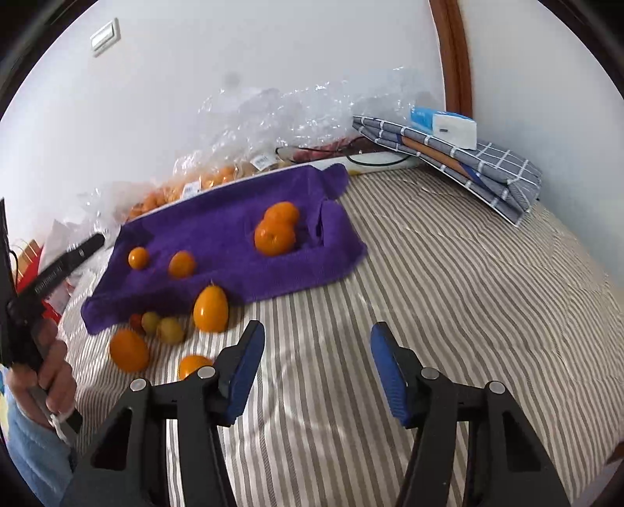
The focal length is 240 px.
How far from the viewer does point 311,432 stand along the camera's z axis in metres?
0.13

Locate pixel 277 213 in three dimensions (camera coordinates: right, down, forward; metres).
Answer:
(-0.043, -0.057, 0.258)

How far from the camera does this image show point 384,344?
0.311 ft

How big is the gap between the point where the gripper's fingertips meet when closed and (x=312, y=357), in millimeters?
50

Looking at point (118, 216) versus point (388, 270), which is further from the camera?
point (118, 216)

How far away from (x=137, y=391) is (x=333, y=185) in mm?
329

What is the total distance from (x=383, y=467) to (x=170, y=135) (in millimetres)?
637

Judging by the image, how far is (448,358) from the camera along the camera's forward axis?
14.4 centimetres

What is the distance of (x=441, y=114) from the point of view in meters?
0.30

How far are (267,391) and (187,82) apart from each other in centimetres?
57.2

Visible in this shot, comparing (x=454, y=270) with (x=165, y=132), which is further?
(x=165, y=132)

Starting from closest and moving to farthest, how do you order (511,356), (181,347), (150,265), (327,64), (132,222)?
(511,356), (181,347), (150,265), (132,222), (327,64)

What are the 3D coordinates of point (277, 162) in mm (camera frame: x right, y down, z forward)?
(-70, -187, 403)

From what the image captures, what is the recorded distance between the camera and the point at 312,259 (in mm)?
196

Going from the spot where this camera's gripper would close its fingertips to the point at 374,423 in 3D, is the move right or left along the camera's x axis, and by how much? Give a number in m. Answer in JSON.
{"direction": "right", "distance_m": 0.035}

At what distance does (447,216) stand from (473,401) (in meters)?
0.25

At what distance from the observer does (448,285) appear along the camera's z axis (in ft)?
0.62

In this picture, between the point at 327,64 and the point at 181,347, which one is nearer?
the point at 181,347

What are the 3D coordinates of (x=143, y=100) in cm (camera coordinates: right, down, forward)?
(-39.1, -37.1, 33.6)

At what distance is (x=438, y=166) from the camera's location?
11.15 inches

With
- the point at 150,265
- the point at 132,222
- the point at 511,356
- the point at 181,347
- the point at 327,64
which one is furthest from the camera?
the point at 327,64

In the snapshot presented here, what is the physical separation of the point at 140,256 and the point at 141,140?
34.4 centimetres

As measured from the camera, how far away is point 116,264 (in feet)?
0.90

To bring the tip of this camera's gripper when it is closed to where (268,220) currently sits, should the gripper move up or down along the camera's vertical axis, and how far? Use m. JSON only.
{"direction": "up", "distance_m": 0.081}

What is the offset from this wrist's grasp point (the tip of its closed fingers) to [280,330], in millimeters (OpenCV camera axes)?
(-31, 17, 61)

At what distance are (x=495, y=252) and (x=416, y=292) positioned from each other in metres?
0.11

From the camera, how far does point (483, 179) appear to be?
233 millimetres
